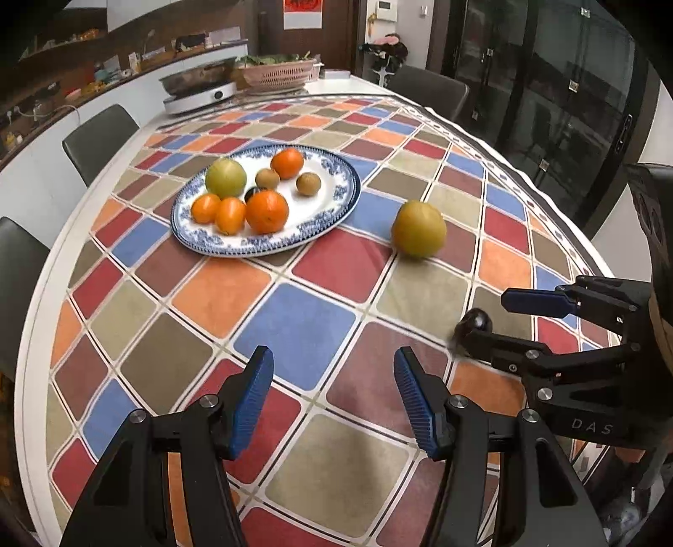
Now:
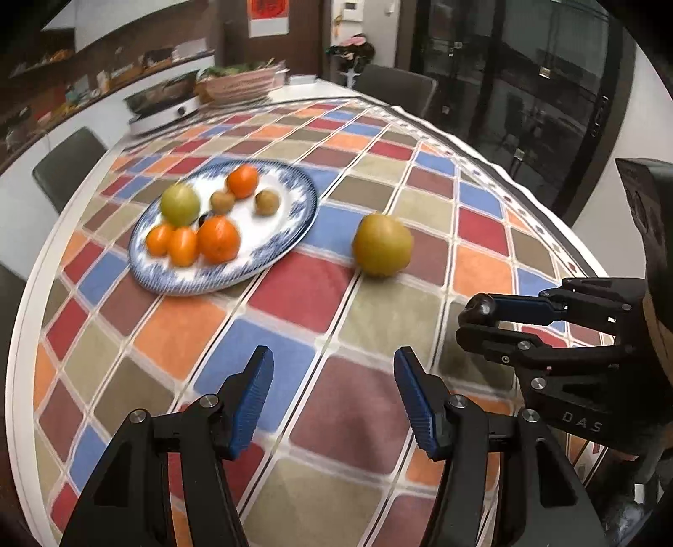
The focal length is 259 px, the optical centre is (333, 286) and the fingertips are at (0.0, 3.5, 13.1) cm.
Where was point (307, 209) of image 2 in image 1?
[349, 193]
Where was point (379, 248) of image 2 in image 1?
[417, 231]
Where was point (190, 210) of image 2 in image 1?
[238, 182]
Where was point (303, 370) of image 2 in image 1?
[342, 334]
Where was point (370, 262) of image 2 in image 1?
[408, 243]
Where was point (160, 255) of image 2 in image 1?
[204, 222]
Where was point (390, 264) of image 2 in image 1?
[426, 247]
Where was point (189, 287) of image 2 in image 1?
[236, 251]
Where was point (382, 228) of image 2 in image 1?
[420, 214]
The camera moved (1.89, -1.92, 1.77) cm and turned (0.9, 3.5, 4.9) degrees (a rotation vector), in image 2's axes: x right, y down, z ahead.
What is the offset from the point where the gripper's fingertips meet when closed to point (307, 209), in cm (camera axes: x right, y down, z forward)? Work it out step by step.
In image 1: (349, 193)
Lens distortion: too large to triangulate
Depth by eye ≈ 24.4 cm
Right of the camera ≈ -2.6 cm
Down from the camera ≈ -7.4 cm
Offset = (right, down, depth) − fingertips = (-2.6, -7.4, 24.4) − (0.0, 3.5, 13.1) = (-2.6, -10.9, 11.3) cm
Is that point where the fingertips would close? no
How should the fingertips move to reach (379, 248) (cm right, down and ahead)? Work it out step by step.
In image 1: (417, 231)
Lens distortion: too large to triangulate
Depth by eye ≈ 18.4 cm
Right of the camera = (x − centre x) × depth ÷ focal length = (379 − 333) × 18.4 ÷ 259 = 3.3 cm
Down from the camera = (y − centre y) × depth ÷ focal length = (248 − 286) × 18.4 ÷ 259 = -2.7 cm
Offset = (right, down, depth) − fingertips = (3.3, -2.7, 18.4) − (0.0, 3.5, 13.1) = (3.3, -6.2, 5.3) cm
Is that point where the fingertips would close? no
